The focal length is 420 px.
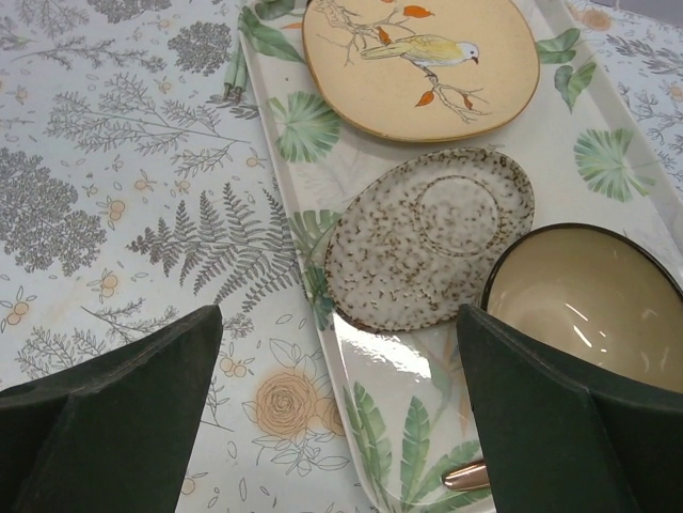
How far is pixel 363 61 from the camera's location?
1.185 ft

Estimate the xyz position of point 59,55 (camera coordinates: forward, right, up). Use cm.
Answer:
(36.3, -24.8, 18.1)

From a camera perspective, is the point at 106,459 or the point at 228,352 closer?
the point at 106,459

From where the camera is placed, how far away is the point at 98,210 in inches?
12.52

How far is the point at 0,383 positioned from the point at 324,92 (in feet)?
0.999

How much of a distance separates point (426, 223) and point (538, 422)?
238mm

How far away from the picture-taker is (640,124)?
378 millimetres

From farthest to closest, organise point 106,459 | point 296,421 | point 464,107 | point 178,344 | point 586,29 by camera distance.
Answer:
1. point 586,29
2. point 464,107
3. point 296,421
4. point 178,344
5. point 106,459

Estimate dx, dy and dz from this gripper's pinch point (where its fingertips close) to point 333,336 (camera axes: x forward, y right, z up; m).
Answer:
(0.143, -0.004, -0.033)

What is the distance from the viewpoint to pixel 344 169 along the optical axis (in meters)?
0.335

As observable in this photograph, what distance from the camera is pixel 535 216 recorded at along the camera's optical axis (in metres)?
0.331

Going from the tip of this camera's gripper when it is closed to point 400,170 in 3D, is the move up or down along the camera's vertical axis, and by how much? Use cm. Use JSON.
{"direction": "up", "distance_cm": 8.8}

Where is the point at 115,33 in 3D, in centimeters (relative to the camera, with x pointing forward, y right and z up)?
(37.5, -20.5, 20.6)

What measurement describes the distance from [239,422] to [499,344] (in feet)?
0.712

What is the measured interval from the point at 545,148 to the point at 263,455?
0.326 meters

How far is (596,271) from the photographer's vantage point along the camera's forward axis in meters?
0.268

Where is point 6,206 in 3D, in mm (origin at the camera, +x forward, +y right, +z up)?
(314, -254, 41)

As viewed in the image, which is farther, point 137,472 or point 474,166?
point 474,166

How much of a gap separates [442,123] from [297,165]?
0.397ft

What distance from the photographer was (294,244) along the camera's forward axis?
296mm

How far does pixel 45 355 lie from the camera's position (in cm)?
28.1

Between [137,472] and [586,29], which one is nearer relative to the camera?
[137,472]

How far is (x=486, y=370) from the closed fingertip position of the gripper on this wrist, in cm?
5.4

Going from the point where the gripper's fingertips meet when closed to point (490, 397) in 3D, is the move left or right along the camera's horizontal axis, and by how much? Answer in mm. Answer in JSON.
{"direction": "right", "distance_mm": 42}

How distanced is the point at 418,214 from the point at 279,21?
23.1 centimetres

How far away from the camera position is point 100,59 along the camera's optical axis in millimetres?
365

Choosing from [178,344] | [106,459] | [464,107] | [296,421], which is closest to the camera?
[106,459]
